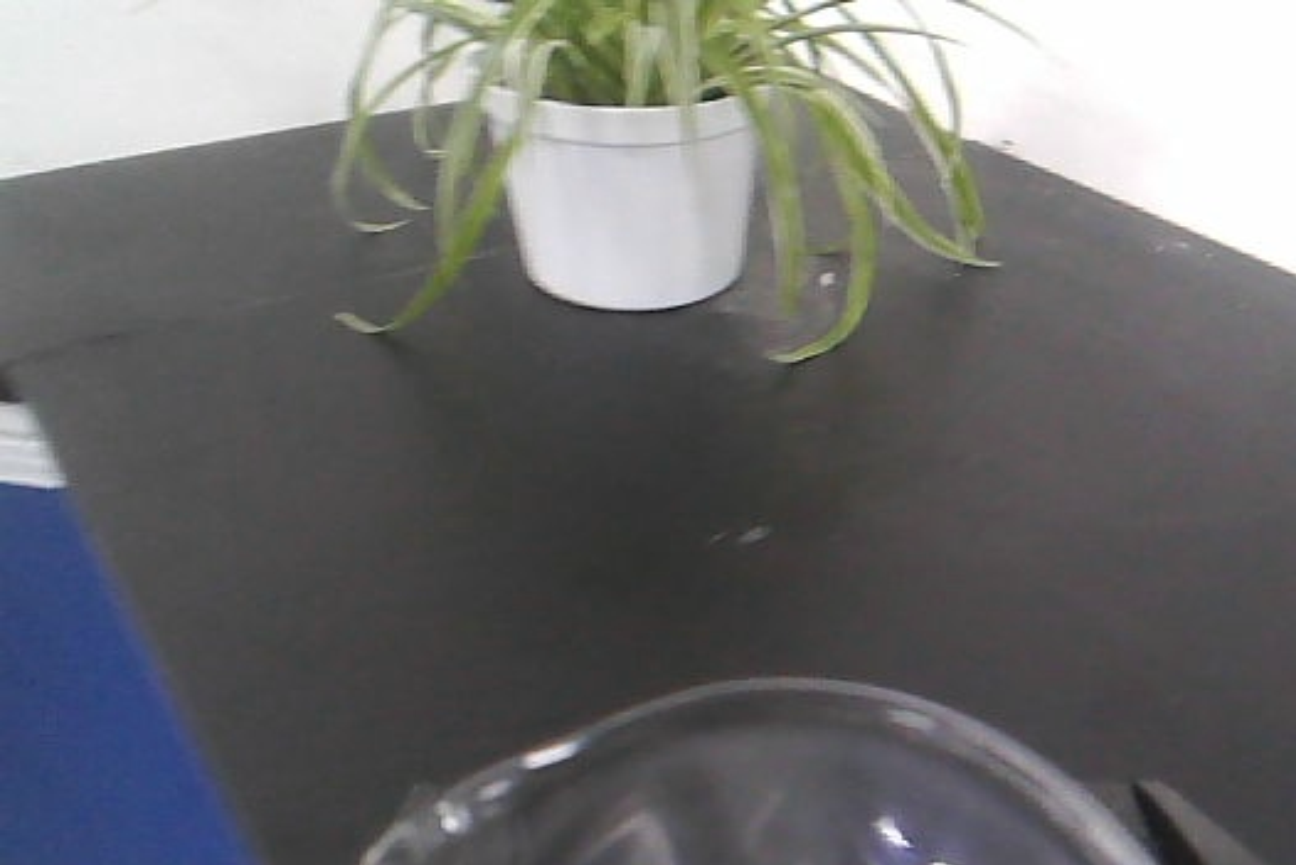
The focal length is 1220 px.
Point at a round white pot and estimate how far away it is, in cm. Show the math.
Position in the image: (627, 195)
Endpoints: (511, 208), (750, 201)
Span in the image = sqrt((750 - 511)^2 + (208 - 201)^2) = 239 px
Physical span: about 14.7 cm
Distance = focal length * physical span / span in the image = 1220 * 14.7 / 239 = 75.0 cm
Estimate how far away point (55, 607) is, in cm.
81.5
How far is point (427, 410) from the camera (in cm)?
67.7
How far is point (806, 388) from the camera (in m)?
0.714
